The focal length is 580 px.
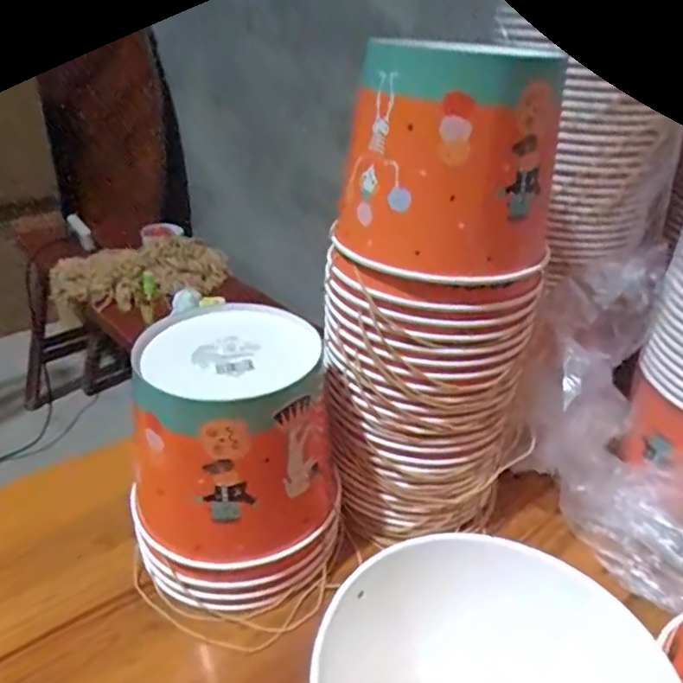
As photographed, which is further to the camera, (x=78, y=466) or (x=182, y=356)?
(x=78, y=466)

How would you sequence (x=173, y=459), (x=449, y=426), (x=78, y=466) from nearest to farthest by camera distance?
1. (x=173, y=459)
2. (x=449, y=426)
3. (x=78, y=466)

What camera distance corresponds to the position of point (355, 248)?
40.7 cm

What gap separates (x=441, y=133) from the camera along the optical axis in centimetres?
35.7

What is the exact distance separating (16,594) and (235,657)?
6.80 inches

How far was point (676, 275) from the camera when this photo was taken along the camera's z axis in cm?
45.4

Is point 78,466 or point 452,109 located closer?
point 452,109

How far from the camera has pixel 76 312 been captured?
149.7 centimetres

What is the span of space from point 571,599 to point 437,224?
229 mm

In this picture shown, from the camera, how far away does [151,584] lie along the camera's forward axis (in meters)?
0.444

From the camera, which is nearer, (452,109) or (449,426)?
(452,109)

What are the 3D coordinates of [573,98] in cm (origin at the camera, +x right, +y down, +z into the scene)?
(19.3, -20.2, 48.5)

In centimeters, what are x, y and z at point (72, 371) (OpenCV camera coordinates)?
(-85.5, 9.5, 185.2)

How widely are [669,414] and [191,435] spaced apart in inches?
14.61

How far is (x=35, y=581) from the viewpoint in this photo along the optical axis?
44.2cm

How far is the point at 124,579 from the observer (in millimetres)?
445

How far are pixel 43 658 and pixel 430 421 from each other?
1.034ft

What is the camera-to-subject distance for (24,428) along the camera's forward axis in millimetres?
1633

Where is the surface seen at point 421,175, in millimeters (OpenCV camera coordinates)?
(50, -104, 366)

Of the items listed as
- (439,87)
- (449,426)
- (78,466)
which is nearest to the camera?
(439,87)

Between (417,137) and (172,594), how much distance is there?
1.215 feet

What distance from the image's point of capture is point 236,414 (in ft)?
1.184

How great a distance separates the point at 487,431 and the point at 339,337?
13.9 centimetres
